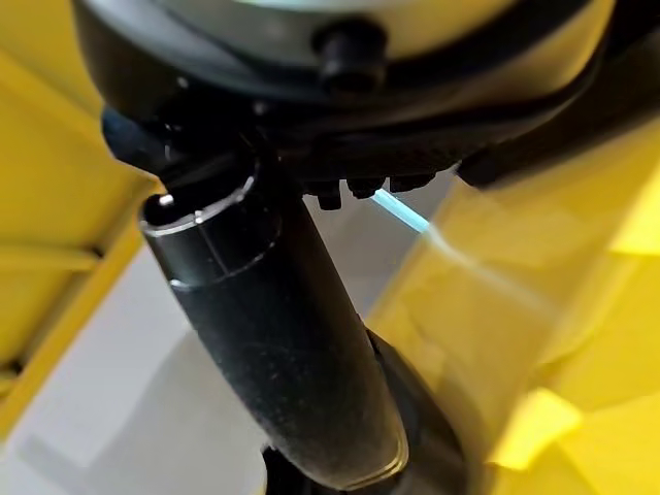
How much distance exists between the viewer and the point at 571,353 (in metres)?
0.181

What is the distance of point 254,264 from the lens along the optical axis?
0.204ft

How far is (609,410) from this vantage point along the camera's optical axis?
0.490ft

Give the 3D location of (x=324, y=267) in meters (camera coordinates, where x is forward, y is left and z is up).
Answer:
(0.074, 0.001, -0.003)

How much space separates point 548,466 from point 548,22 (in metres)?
0.202

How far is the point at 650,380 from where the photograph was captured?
5.59 inches

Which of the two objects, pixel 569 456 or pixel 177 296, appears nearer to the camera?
pixel 177 296

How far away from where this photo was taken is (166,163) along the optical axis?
61 mm

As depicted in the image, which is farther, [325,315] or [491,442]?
[491,442]

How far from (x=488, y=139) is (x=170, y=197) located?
0.067 m

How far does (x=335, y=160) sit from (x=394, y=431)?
0.088 m

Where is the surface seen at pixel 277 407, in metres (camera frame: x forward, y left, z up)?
(0.077, 0.013, -0.038)

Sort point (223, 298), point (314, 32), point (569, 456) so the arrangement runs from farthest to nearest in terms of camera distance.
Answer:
point (569, 456) → point (223, 298) → point (314, 32)

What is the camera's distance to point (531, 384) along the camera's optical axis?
192 millimetres

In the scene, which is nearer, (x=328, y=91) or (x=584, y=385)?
(x=328, y=91)

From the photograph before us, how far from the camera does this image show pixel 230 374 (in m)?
0.075

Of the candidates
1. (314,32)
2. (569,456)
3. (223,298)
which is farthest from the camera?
(569,456)

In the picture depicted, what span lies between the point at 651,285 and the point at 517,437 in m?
0.111

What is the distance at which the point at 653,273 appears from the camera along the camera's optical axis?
0.165 metres

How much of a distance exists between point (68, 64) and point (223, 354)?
0.379m

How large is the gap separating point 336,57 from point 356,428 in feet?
0.292

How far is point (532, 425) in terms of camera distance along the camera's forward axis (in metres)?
0.178

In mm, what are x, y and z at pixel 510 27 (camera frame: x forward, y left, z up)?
(44, -26, 33)
